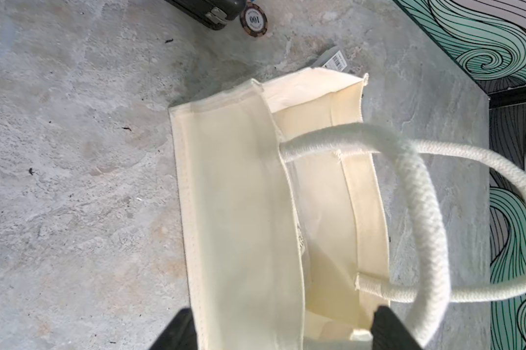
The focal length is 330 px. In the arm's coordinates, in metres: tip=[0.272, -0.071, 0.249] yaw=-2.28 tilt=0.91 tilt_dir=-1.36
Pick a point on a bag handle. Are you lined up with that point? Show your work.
Bag handle: at (435, 280)
Going straight down, the gripper lands at: (111, 244)
Error right in the image ≈ 0.057 m
Error up in the image ≈ 0.004 m
Image right, in the arm's axes = (cos(yaw), sin(yaw)) = (cos(-2.28), sin(-2.28)) = (-0.651, -0.759)
Image up, in the arm's axes = (-sin(yaw), cos(yaw)) = (0.759, -0.651)
Move = error right × image right + error up × image up = 0.057 × (-0.651, -0.759) + 0.004 × (0.759, -0.651) = (-0.034, -0.046) m
Target = tip + move = (0.272, -0.071) + (-0.034, -0.046) = (0.238, -0.117) m
Distance to move = √((-0.034)² + (-0.046)²) = 0.057 m
Lined up (within 0.02 m)? 0.057 ≥ 0.02, so no
